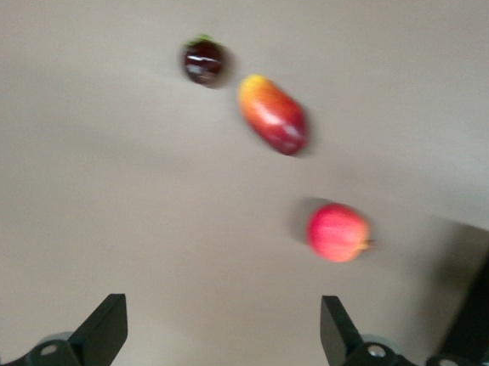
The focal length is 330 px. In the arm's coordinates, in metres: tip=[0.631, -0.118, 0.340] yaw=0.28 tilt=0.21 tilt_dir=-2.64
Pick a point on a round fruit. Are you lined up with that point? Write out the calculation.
Round fruit: at (337, 232)
Spot straight below the gripper: (283, 198)
Error right in the image ≈ 0.074 m
Error up in the image ≈ -0.031 m
Image right, in the arm's axes = (cos(yaw), sin(yaw)) = (cos(0.28), sin(0.28)) = (0.961, 0.276)
Image up, in the arm's axes = (-sin(yaw), cos(yaw)) = (-0.276, 0.961)
Move = error right · image right + error up · image up = 0.074 · (0.961, 0.276) + (-0.031) · (-0.276, 0.961) = (0.080, -0.009) m
Goal = tip + move = (0.631, -0.118) + (0.080, -0.009) = (0.711, -0.127) m
Length of the move = √(0.080² + (-0.009)²) = 0.081 m
Lined up (within 0.02 m)? 0.081 ≥ 0.02, so no
